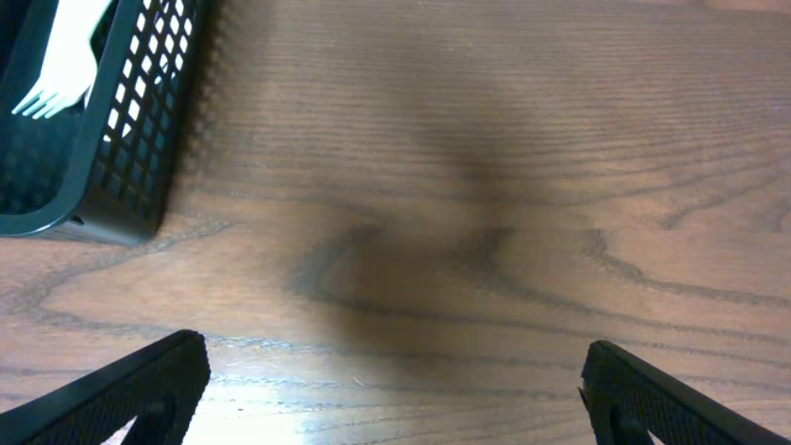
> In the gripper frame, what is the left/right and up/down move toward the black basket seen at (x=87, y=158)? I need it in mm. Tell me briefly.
It's 114 mm left and 31 mm up.
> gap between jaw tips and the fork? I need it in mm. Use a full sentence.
The fork is located 246 mm from the end effector's fingertips.
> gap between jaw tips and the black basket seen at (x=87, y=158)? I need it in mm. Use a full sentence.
The black basket is located 138 mm from the end effector's fingertips.
